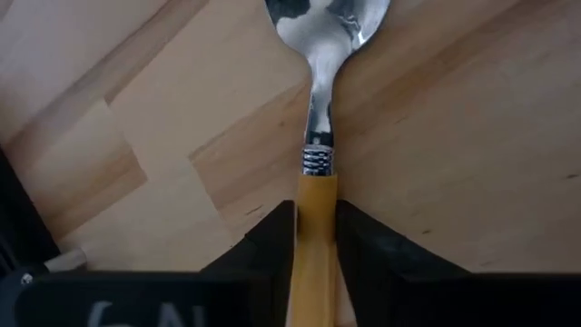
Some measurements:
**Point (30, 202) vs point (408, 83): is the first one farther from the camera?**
Yes.

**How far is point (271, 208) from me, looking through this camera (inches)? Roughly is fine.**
About 4 inches.

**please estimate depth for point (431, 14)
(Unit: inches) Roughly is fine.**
About 3 inches.

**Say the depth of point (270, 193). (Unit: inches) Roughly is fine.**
About 4 inches.

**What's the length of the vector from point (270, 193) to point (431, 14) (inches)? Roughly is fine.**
About 3 inches.

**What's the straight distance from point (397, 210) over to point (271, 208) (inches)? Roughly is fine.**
About 2 inches.

